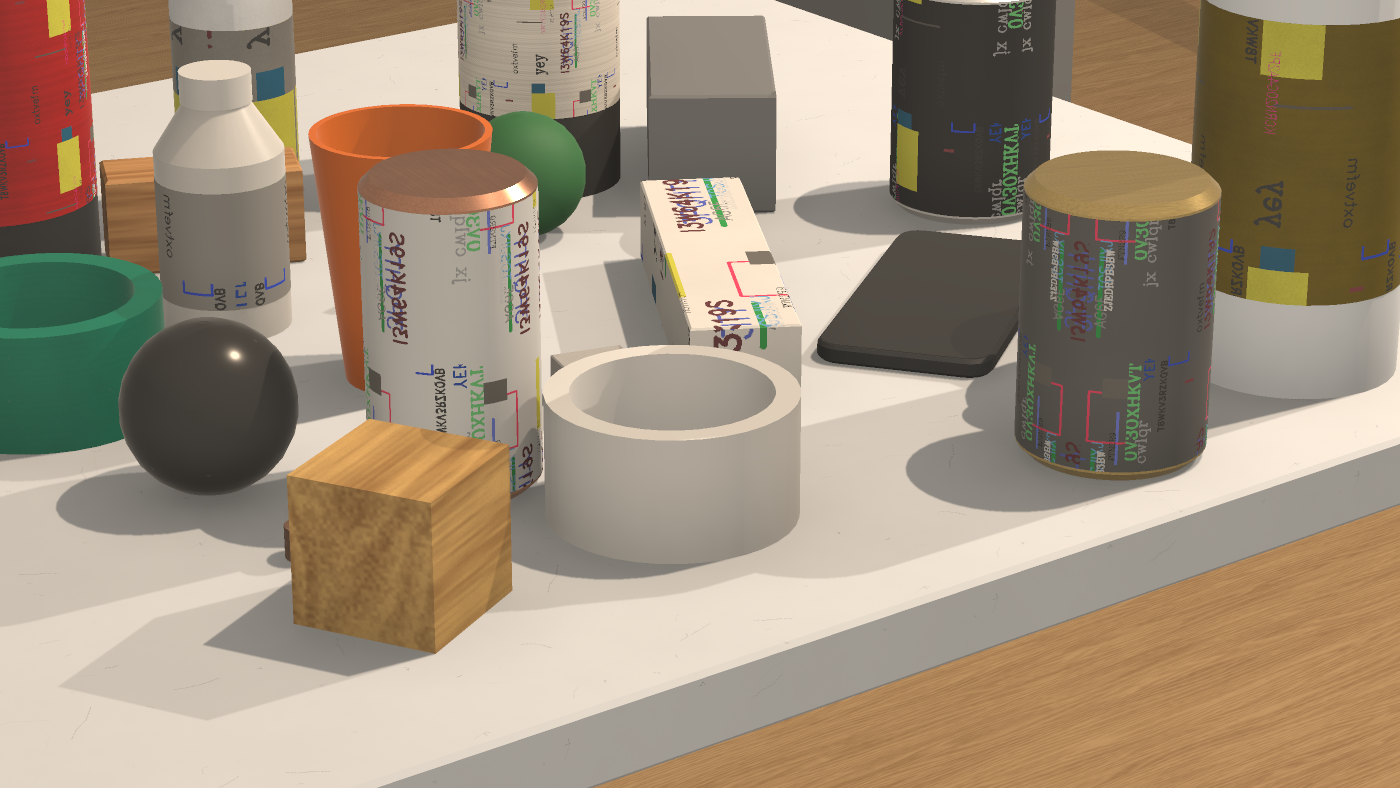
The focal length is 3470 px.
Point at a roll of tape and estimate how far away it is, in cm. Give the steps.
Location: (672, 472)
Endpoints: (544, 454), (799, 454)
Size in the image = 799 − 544 = 255 px
Physical size ≈ 9.2 cm
Depth = focal length × physical size ÷ size in the image = 3470 × 9.2 ÷ 255 = 125.2 cm
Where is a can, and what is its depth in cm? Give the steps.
Location: (454, 299)
Endpoints: (363, 325), (540, 322)
Size in the image = √((540 − 363)² + (325 − 322)²) = 177 px
Physical size ≈ 6.5 cm
Depth = focal length × physical size ÷ size in the image = 3470 × 6.5 ÷ 177 = 127.4 cm
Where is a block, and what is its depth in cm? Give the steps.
Location: (712, 102)
Endpoints: (647, 114), (776, 114)
Size in the image = 776 − 647 = 129 px
Physical size ≈ 5.9 cm
Depth = focal length × physical size ÷ size in the image = 3470 × 5.9 ÷ 129 = 158.7 cm
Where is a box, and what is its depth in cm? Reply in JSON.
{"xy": [715, 271], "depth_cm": 142.2}
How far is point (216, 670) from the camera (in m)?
1.163
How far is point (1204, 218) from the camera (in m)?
1.283
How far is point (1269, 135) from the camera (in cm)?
135.4
